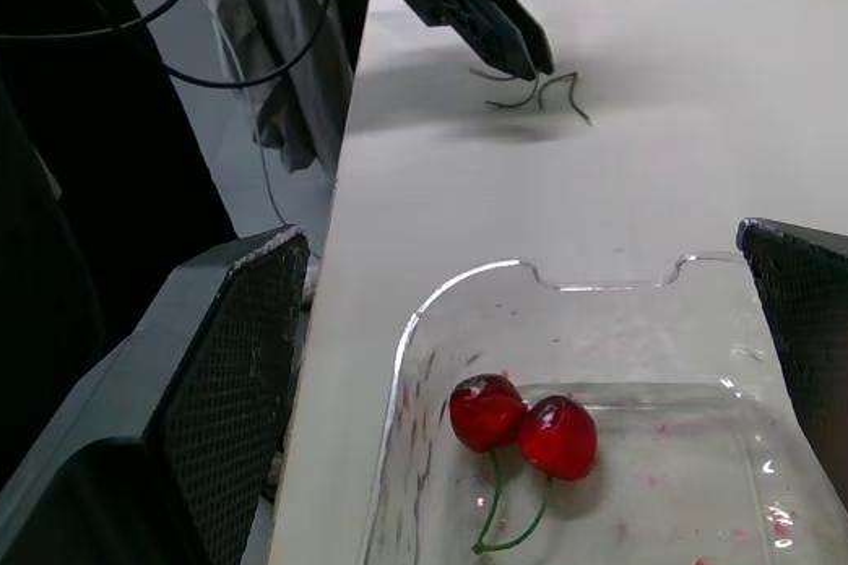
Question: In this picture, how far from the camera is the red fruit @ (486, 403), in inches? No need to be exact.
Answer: 10 in.

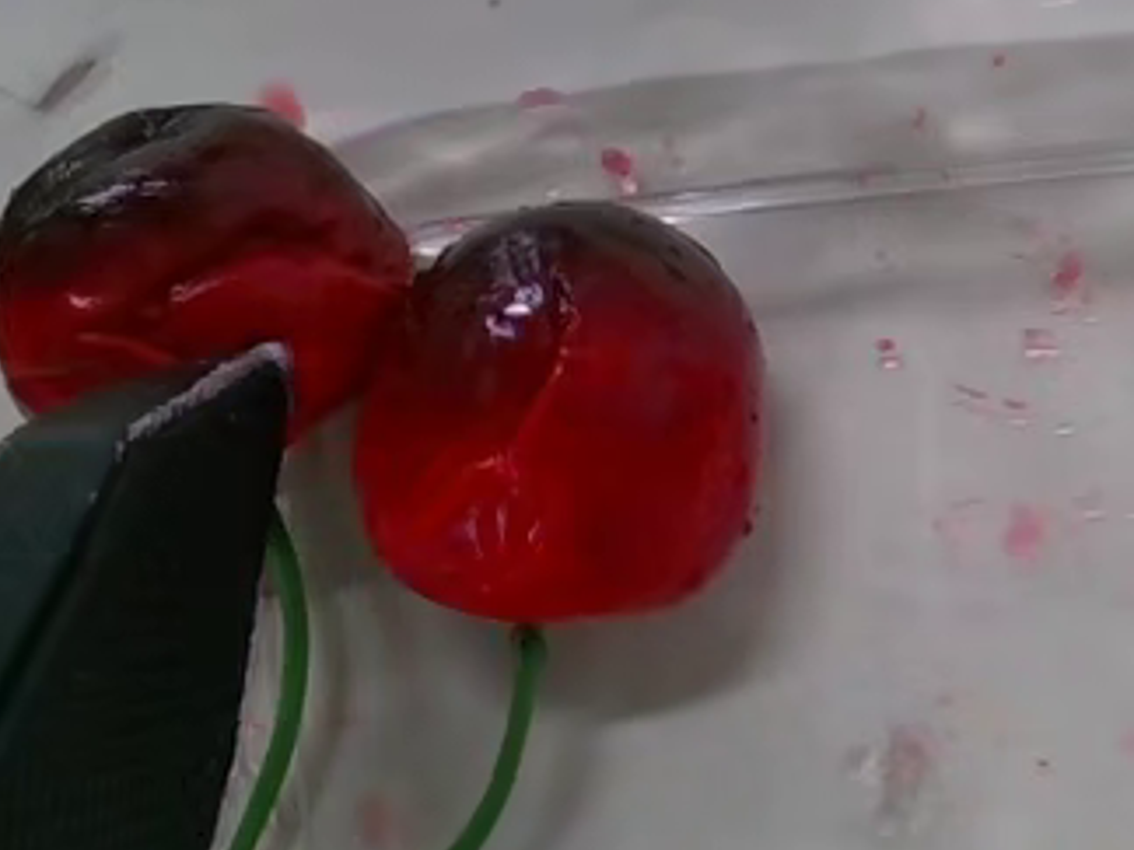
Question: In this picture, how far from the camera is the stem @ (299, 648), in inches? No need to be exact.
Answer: 4 in.

